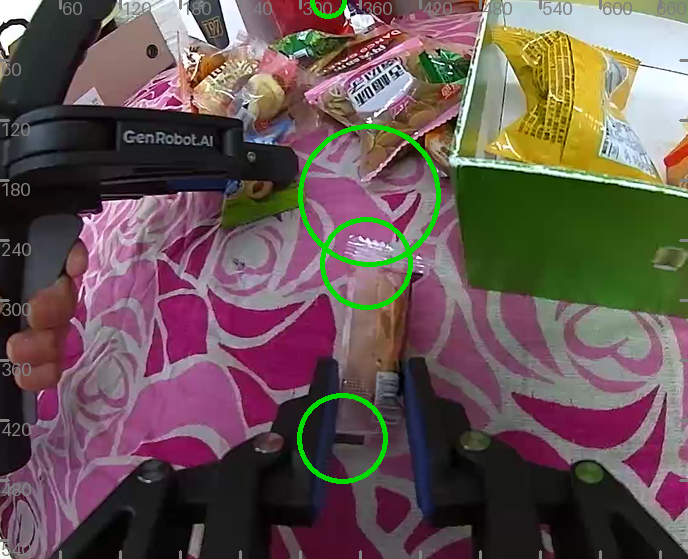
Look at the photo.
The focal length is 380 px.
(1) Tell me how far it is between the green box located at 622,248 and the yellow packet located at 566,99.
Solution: 7.1 cm
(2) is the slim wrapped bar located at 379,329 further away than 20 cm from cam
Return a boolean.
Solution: False
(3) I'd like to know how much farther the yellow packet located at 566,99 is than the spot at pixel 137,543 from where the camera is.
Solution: 7.5 cm
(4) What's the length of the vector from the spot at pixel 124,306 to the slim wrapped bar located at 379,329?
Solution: 16.0 cm
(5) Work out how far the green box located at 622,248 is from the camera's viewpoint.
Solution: 9.3 cm
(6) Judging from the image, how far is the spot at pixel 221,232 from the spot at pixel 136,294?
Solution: 6.4 cm
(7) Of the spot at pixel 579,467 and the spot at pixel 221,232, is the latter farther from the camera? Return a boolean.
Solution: True
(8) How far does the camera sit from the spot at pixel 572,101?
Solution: 12.2 cm
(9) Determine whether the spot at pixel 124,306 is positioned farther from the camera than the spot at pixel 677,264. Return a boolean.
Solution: True
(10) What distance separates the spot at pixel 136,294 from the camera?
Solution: 20.2 cm
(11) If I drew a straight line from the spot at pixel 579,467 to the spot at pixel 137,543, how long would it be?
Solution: 8.7 cm
